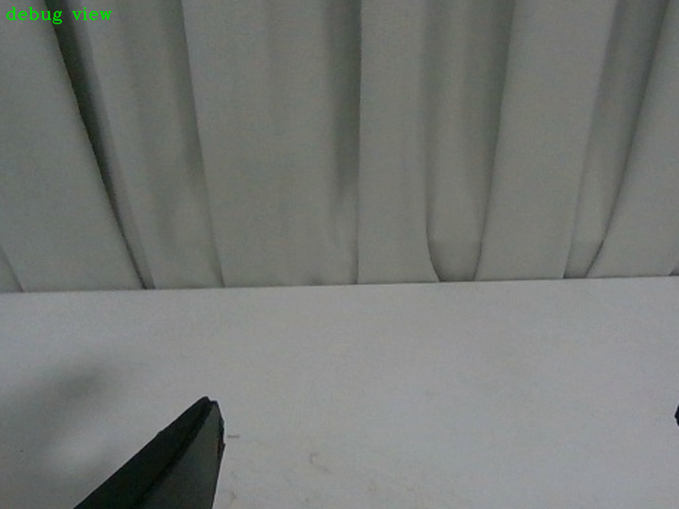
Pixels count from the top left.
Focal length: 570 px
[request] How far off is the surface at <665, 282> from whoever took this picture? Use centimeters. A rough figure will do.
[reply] Somewhere near 59 cm.
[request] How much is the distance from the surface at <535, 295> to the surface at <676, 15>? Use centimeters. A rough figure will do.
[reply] Straight line: 28 cm.
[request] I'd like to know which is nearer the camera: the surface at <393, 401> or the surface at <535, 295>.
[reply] The surface at <393, 401> is nearer the lens.
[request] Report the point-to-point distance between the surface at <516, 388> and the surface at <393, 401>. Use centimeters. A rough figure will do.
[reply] roughly 10 cm
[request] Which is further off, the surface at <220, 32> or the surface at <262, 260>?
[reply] I think the surface at <262, 260>.
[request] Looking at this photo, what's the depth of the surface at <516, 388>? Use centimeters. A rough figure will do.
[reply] Its depth is about 46 cm.
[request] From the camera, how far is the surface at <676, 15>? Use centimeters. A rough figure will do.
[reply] 43 cm, roughly.
